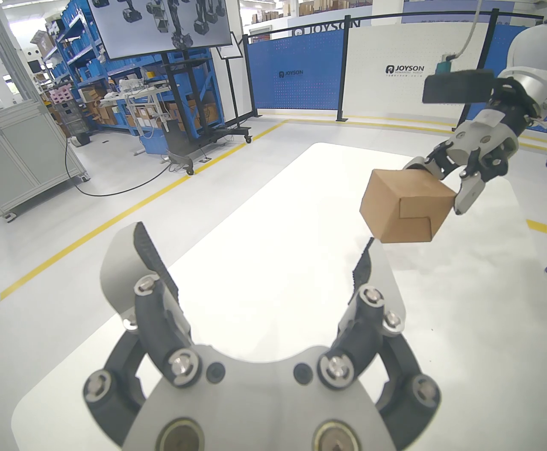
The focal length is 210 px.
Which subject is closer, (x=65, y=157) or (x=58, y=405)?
(x=58, y=405)

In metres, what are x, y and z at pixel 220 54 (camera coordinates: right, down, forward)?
(-0.494, -2.128, 2.393)

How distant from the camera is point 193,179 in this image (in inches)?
79.23

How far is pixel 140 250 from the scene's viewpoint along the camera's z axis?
0.094m

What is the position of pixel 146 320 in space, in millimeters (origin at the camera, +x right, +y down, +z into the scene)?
(-41, 33, 72)

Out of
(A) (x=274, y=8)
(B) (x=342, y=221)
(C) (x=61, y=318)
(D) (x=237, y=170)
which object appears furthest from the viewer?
(A) (x=274, y=8)

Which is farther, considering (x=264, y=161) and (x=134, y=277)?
(x=264, y=161)

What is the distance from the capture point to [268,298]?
0.322m

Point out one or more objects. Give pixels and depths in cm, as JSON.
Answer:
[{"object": "stand", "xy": [187, 101], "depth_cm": 241.5}]

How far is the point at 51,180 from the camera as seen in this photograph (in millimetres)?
1999

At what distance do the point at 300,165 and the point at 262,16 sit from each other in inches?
168.40

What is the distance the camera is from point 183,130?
245.1cm

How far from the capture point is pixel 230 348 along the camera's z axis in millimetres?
270

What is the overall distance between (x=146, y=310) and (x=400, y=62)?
10.728 ft

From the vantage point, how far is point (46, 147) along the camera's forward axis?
1897 millimetres

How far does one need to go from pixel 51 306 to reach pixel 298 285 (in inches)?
54.23

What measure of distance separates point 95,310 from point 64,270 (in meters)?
0.493

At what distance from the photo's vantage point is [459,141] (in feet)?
0.836
